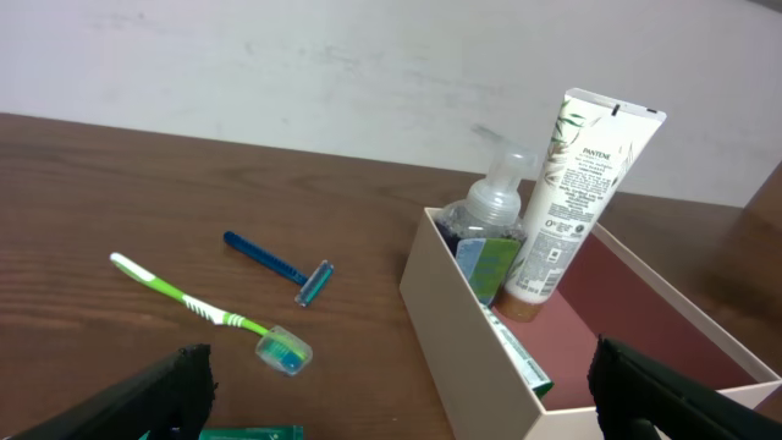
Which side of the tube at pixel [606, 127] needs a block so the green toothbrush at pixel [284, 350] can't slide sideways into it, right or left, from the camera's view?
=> Left.
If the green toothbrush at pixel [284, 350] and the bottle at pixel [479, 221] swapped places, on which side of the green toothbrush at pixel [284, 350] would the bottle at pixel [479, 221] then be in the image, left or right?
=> Left.
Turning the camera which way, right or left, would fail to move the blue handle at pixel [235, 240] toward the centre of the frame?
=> Right.
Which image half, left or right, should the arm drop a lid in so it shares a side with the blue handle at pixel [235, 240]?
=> Left.
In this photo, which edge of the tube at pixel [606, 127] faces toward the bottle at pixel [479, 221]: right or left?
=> Left.
